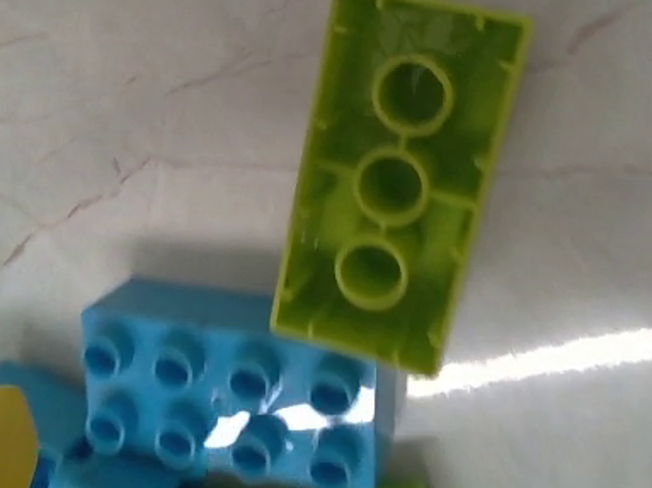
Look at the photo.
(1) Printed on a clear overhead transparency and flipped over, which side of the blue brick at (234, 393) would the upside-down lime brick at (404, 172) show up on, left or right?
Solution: Left.
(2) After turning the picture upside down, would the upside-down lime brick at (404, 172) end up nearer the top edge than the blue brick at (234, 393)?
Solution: No.
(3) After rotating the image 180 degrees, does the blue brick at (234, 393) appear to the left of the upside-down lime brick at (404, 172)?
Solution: No.
